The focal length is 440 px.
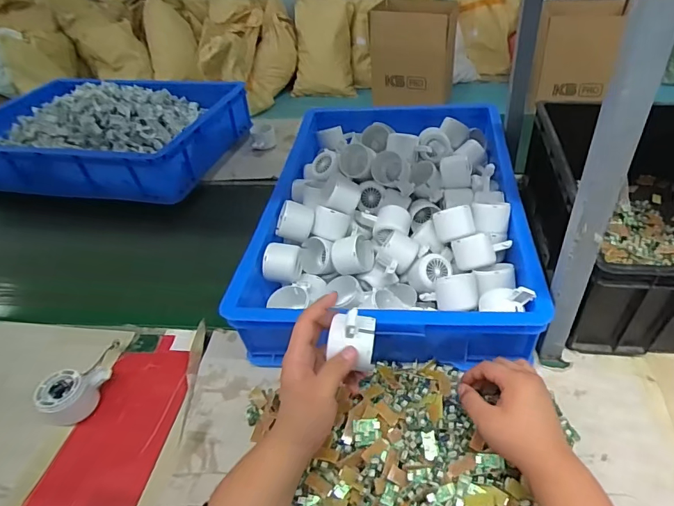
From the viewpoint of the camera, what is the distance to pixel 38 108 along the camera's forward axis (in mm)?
1027

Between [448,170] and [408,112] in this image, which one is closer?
[448,170]

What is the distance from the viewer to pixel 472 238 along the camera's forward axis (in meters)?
0.611

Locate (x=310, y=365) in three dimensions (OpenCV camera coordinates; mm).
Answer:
(-26, 119, 466)

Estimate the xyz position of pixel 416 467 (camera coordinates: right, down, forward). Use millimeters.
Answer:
(90, 239, 479)

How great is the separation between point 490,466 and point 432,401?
0.098 meters

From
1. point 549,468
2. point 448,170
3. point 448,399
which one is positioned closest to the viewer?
point 549,468

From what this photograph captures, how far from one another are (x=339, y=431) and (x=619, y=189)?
0.399 metres

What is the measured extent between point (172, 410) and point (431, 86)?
251.7 cm

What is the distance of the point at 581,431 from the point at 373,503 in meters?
0.266

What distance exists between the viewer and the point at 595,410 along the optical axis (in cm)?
52.1

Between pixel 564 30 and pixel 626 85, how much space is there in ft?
1.484

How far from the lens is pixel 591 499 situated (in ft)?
1.279

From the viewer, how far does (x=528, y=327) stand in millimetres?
509

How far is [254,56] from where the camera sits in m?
2.702

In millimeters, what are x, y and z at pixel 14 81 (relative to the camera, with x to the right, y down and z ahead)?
(-1453, -785, 2165)

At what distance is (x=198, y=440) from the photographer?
0.581 m

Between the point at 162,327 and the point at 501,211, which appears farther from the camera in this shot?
the point at 162,327

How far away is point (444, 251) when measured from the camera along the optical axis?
2.163 feet

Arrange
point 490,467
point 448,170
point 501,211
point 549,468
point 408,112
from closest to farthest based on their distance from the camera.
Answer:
point 549,468 < point 490,467 < point 501,211 < point 448,170 < point 408,112

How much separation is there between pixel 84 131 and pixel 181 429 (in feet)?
2.335

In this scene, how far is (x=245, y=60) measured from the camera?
100.44 inches
